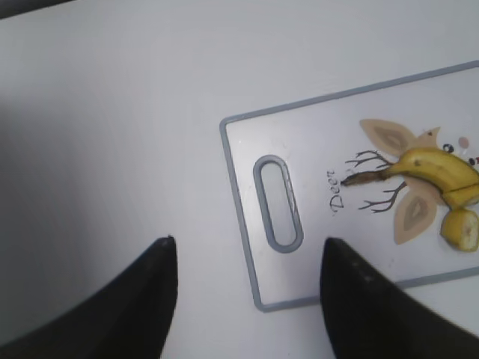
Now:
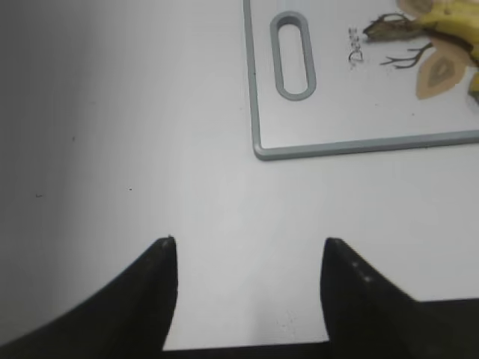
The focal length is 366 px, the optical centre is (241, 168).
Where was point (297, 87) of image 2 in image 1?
[286, 236]
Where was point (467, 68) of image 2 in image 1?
[438, 207]
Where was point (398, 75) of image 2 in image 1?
[376, 220]
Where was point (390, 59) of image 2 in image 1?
[367, 203]
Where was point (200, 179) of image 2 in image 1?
[213, 338]
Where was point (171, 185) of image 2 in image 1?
[189, 346]
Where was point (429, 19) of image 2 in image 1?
[401, 169]
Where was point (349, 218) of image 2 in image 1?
out of view
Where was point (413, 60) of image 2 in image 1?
[389, 202]
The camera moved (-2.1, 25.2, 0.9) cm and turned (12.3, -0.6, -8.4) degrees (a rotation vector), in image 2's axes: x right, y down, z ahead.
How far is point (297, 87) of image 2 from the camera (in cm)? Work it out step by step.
Match in image 1: (286, 236)
Lens distortion: small
Without the rotation = (286, 236) rotated by (-12.3, 0.6, 8.4) degrees = (276, 329)
Parallax in y = 329 − 87 = 242 px
Pixels from centre = 329 − 168 = 161 px
Depth = (focal length × move down − pixels from centre × move ahead) ÷ parallax = (366 × 25.2 − 161 × 0.9) ÷ 242 = (9223.2 − 144.9) ÷ 242 = 9078.3 ÷ 242 = 37.5 cm
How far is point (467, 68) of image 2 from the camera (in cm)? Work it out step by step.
Match in image 1: (438, 207)
Lens distortion: small
Without the rotation = (438, 207) rotated by (-12.3, 0.6, 8.4) degrees = (440, 321)
Parallax in y = 321 − 68 = 253 px
Pixels from centre = 321 − 168 = 153 px
Depth = (focal length × move down − pixels from centre × move ahead) ÷ parallax = (366 × 25.2 − 153 × 0.9) ÷ 253 = (9223.2 − 137.7) ÷ 253 = 9085.5 ÷ 253 = 35.9 cm
